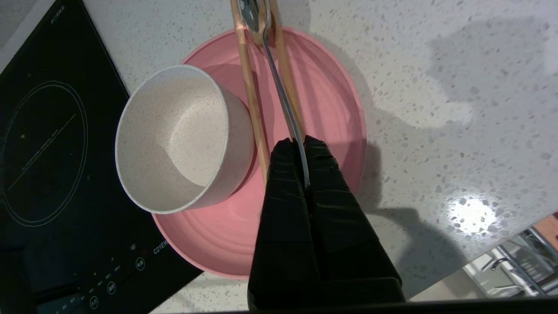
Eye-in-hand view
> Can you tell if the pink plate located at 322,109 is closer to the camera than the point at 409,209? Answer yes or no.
No
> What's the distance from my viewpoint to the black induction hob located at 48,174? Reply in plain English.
It's roughly 14.0 in from the lens.
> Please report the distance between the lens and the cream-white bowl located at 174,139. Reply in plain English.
Roughly 10.8 in from the viewpoint.
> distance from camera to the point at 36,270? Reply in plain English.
It's 13.4 in away.
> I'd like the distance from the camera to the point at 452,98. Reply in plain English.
The point at 452,98 sits about 7.2 in away.
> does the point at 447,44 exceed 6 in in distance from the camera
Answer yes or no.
Yes
